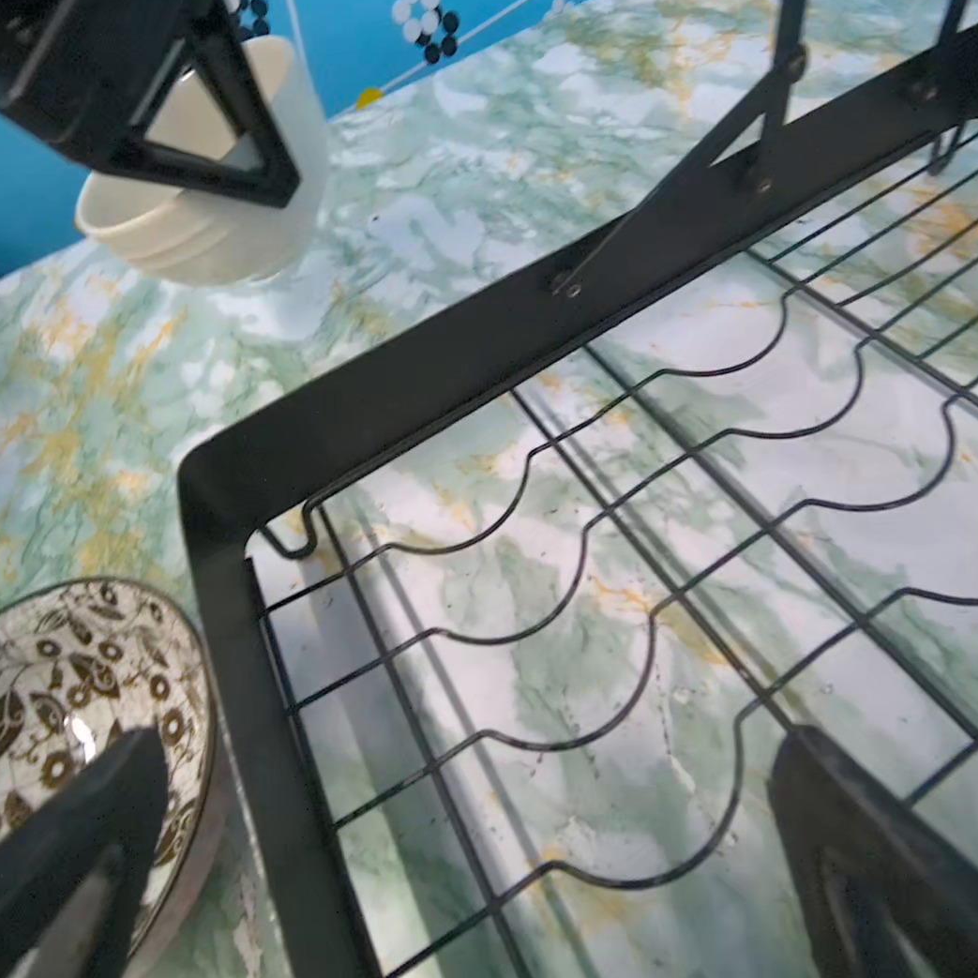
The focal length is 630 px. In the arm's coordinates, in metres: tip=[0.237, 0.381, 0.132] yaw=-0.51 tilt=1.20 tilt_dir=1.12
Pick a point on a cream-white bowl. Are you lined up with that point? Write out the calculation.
Cream-white bowl: at (194, 238)
Where the gripper would land, going straight down: (516, 880)
Offset right in the image ≈ -0.110 m
Offset up in the image ≈ 0.188 m
Image right, in the arm's axes = (cos(yaw), sin(yaw)) = (cos(-0.51), sin(-0.51)) = (0.873, -0.488)
Image up, in the arm's axes = (-sin(yaw), cos(yaw)) = (0.488, 0.873)
Move = offset right × image right + offset up × image up = -0.110 × (0.873, -0.488) + 0.188 × (0.488, 0.873) = (-0.004, 0.218) m
Target = tip + move = (0.237, 0.381) + (-0.004, 0.218) = (0.233, 0.599) m
Length of the move = √((-0.004)² + 0.218²) = 0.218 m
Lined up (within 0.02 m)? 0.218 ≥ 0.02, so no
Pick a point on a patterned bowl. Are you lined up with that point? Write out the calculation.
Patterned bowl: at (82, 664)
Where the gripper would land, going straight down: (516, 880)
Offset right in the image ≈ -0.146 m
Offset up in the image ≈ 0.056 m
Image right, in the arm's axes = (cos(yaw), sin(yaw)) = (cos(-0.51), sin(-0.51)) = (0.873, -0.488)
Image up, in the arm's axes = (-sin(yaw), cos(yaw)) = (0.488, 0.873)
Move = offset right × image right + offset up × image up = -0.146 × (0.873, -0.488) + 0.056 × (0.488, 0.873) = (-0.100, 0.120) m
Target = tip + move = (0.237, 0.381) + (-0.100, 0.120) = (0.137, 0.501) m
Length of the move = √((-0.100)² + 0.120²) = 0.156 m
Lined up (within 0.02 m)? 0.156 ≥ 0.02, so no
